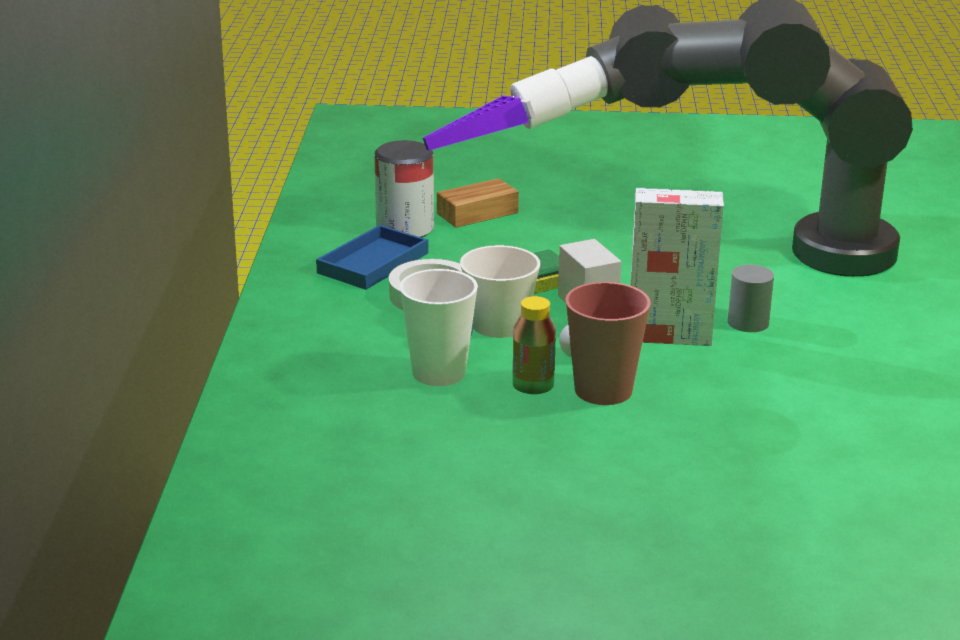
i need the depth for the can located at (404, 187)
~2.04m
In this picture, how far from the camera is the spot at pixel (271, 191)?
~4.25m
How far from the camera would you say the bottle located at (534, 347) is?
~1.72m
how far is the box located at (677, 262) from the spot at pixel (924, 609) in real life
~0.52m
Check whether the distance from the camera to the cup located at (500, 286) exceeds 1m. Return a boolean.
true
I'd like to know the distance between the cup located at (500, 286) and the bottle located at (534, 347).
~0.12m
